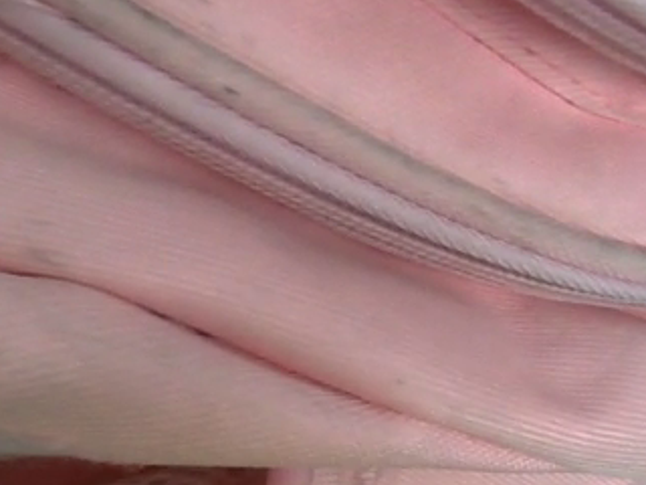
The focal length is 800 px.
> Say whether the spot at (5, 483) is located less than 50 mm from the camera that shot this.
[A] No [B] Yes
[A] No
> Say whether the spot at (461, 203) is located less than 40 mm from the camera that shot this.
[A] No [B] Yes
[A] No
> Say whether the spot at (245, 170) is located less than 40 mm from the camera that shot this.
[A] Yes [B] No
[B] No
